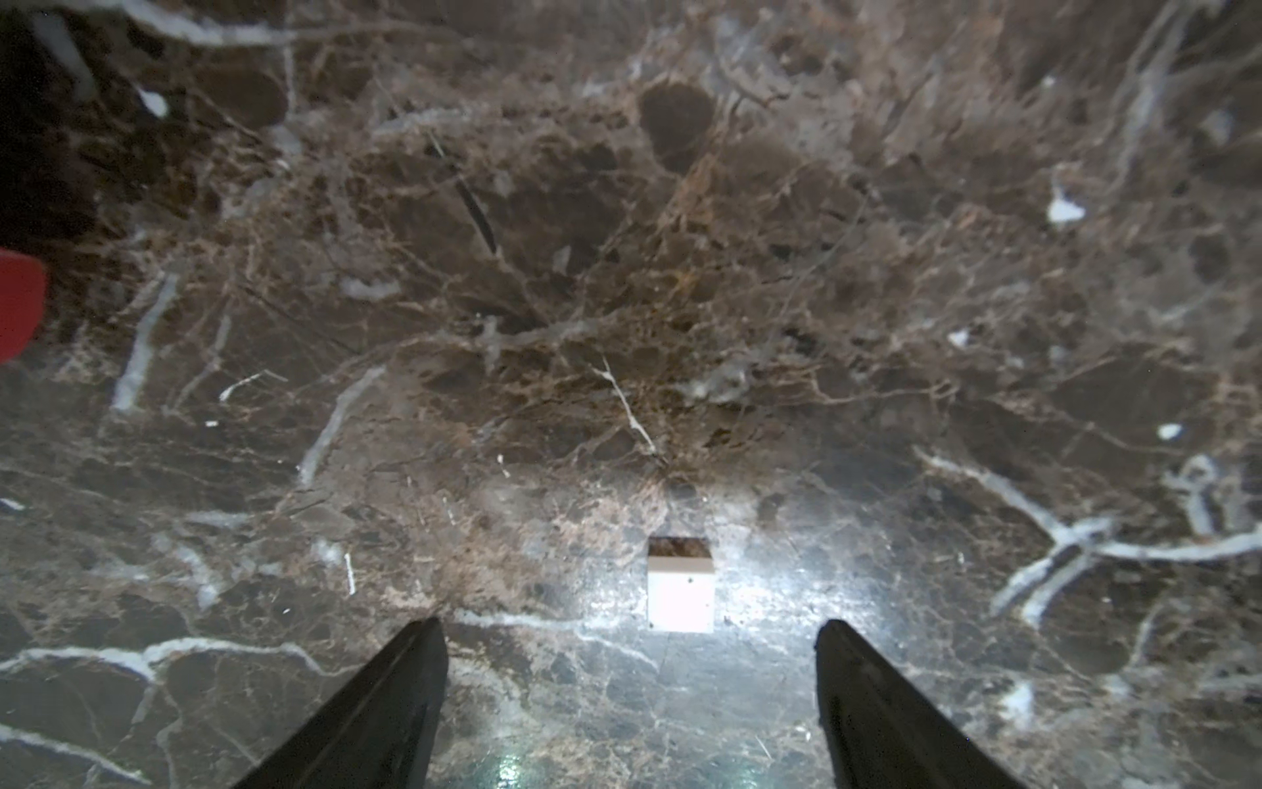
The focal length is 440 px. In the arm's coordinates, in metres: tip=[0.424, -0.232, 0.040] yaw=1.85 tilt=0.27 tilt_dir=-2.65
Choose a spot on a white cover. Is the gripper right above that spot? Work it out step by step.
White cover: pixel (680, 591)
Spot straight below the gripper: (631, 569)
Gap right in the picture ≈ 0.013 m
Gap up in the picture ≈ -0.001 m
Picture right, in the arm's axes = (cos(yaw), sin(yaw)) = (cos(1.85), sin(1.85)) = (-0.276, 0.961)
Picture up, in the arm's axes = (-sin(yaw), cos(yaw)) = (-0.961, -0.276)
Move = gap right × picture right + gap up × picture up = 0.013 × (-0.276, 0.961) + (-0.001) × (-0.961, -0.276) = (-0.003, 0.013) m
Goal = tip + move = (0.424, -0.232) + (-0.003, 0.013) = (0.421, -0.219) m
Distance to move = √((-0.003)² + 0.013²) = 0.013 m
Lined up (within 0.02 m)? 0.013 < 0.02, so yes
